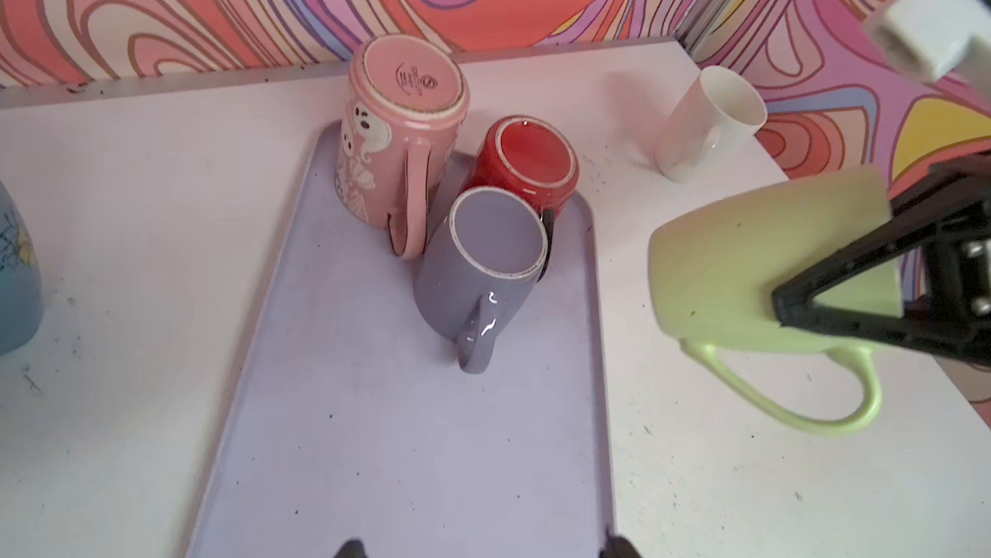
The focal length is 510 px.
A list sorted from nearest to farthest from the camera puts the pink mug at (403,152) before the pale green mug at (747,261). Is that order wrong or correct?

wrong

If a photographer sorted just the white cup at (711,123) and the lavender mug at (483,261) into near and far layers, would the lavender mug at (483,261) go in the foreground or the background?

the foreground

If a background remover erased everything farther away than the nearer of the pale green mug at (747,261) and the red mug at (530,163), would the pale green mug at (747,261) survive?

yes

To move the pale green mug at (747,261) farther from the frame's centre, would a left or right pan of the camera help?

left

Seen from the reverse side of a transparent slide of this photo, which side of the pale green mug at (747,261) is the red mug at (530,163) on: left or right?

right

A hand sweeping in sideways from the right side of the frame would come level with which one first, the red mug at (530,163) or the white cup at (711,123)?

the white cup

